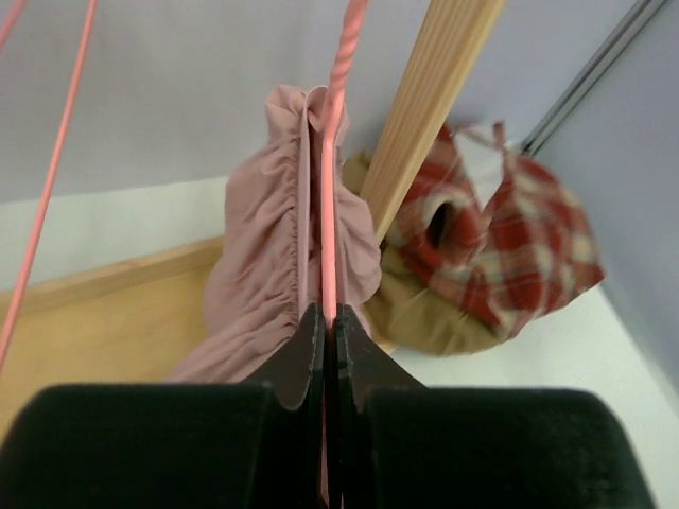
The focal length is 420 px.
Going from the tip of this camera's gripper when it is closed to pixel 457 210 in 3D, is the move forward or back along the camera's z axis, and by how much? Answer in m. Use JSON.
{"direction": "forward", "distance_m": 0.312}

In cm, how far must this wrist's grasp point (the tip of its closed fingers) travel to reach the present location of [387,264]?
39.2

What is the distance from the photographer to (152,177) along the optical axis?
0.64 metres

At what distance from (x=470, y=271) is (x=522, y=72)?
41.8cm

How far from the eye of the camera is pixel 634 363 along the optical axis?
67.6 centimetres

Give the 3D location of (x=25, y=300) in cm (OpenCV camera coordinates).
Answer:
(-38.8, 5.2, 50.4)

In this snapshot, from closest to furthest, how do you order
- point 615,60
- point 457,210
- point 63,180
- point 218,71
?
point 457,210 < point 218,71 < point 63,180 < point 615,60

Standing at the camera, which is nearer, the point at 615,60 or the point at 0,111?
the point at 0,111

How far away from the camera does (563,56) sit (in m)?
0.70

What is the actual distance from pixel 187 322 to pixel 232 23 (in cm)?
37.9

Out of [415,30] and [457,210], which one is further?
[415,30]

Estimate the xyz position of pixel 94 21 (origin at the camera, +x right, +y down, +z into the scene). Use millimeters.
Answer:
(-251, -242, 418)

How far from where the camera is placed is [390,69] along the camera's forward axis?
0.60 meters

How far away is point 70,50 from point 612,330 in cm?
86.8

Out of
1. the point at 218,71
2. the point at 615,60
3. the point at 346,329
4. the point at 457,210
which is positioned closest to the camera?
the point at 346,329

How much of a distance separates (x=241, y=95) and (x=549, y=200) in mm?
482

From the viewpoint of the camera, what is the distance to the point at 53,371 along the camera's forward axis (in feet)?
1.65

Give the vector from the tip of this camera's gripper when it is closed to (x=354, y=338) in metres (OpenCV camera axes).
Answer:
(0.005, 0.001, -0.044)

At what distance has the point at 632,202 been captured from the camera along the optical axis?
736 mm

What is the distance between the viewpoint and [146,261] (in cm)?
54.8

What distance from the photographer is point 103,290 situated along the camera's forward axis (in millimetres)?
548

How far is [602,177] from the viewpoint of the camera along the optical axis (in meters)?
0.78

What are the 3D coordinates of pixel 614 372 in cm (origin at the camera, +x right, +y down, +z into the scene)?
(44.1, 18.5, 65.9)

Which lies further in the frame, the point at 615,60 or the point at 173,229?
the point at 615,60

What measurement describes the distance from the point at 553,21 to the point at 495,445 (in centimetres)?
76.6

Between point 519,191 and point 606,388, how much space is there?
0.34 m

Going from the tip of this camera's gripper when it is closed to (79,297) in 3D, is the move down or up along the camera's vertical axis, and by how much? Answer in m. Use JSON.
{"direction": "down", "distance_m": 0.032}
